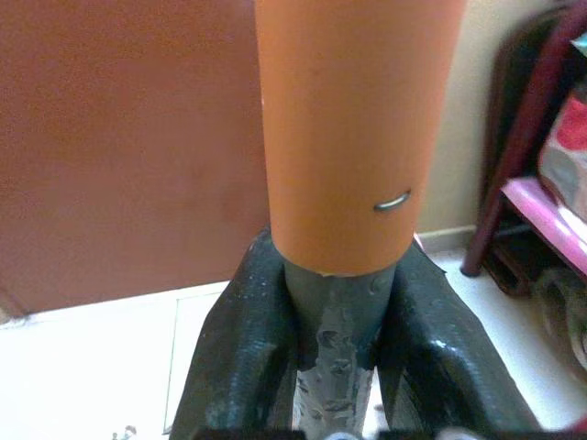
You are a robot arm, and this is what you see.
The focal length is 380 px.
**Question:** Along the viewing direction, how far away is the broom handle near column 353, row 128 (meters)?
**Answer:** 0.057

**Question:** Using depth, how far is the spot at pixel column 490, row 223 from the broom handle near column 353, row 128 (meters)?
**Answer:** 0.941

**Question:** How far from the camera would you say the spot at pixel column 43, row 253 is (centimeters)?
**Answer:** 87.3

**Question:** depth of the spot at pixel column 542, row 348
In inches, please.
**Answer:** 33.7

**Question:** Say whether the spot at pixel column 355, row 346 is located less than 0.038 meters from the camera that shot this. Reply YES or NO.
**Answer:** NO

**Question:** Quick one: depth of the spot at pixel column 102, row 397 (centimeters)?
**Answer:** 83.6

